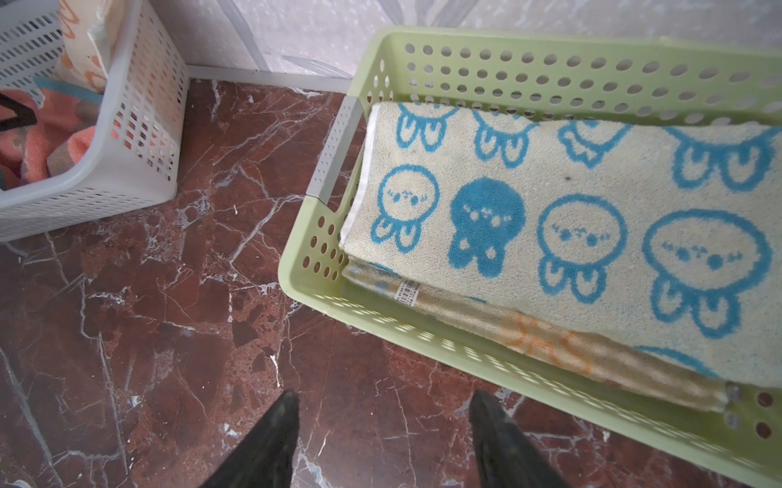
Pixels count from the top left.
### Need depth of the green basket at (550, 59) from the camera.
It's roughly 7.7 inches from the lens.

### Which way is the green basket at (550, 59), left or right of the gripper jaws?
Right, as far as I can tell.

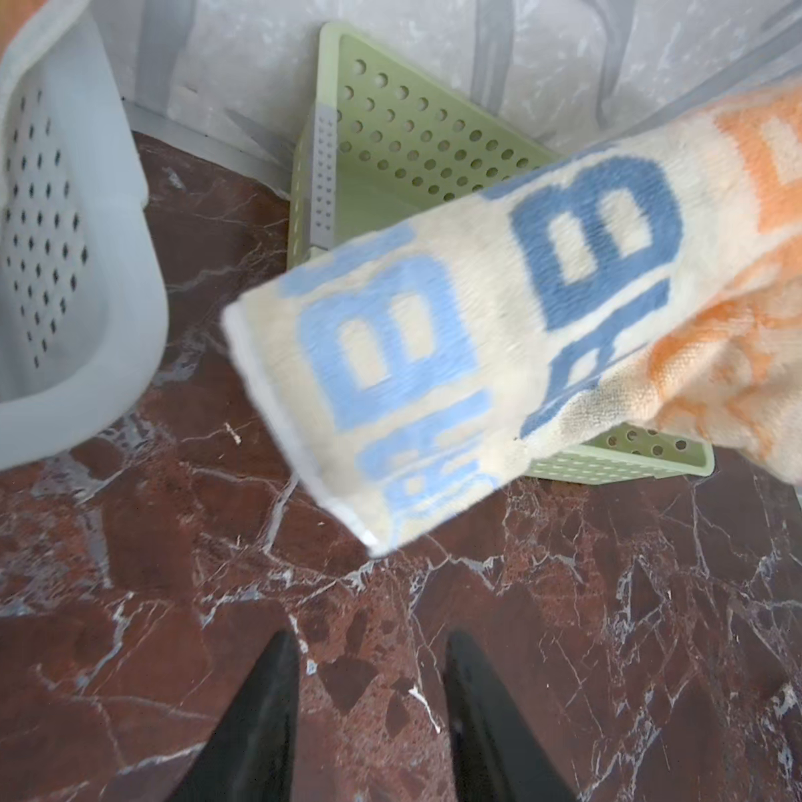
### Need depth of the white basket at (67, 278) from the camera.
It's roughly 5.6 inches from the lens.

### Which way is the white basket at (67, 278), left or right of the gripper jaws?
Left, as far as I can tell.

